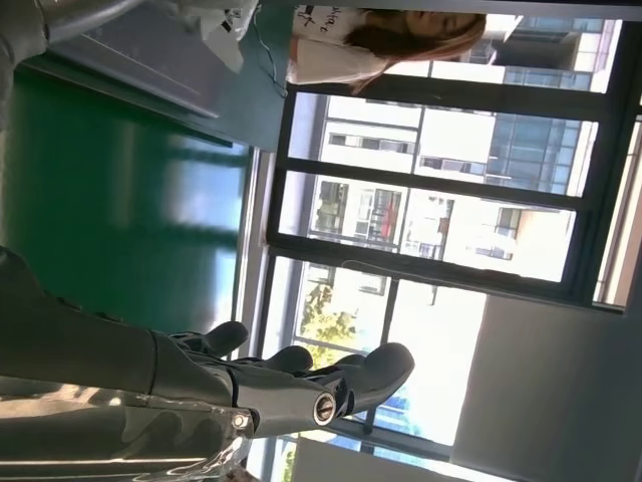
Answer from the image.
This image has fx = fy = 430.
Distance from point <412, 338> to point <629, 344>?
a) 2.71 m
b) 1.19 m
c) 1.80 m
b
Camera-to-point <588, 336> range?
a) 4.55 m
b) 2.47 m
b
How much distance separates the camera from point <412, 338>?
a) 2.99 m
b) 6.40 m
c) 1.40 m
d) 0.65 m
a
